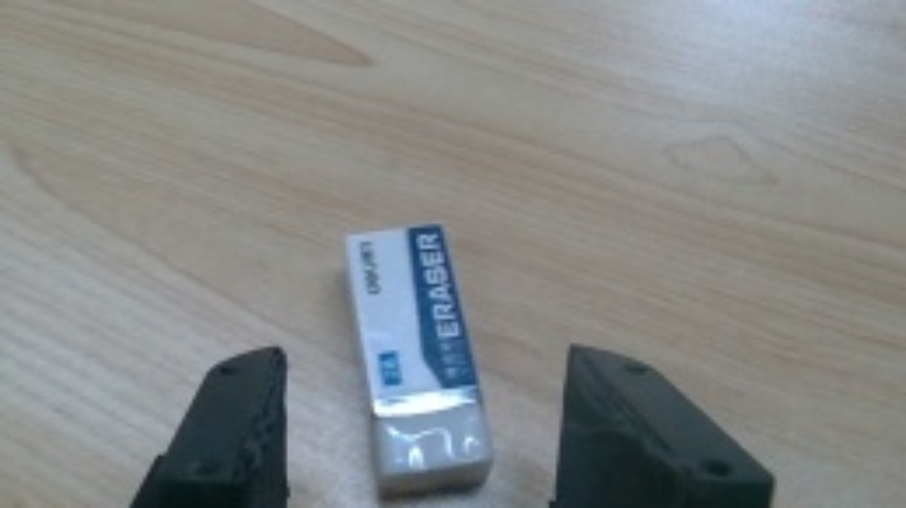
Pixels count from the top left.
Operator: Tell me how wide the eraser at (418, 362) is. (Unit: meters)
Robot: 0.017 meters
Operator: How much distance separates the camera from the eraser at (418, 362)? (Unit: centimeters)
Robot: 12.0 centimeters
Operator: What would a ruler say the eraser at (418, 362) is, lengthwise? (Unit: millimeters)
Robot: 44 millimeters
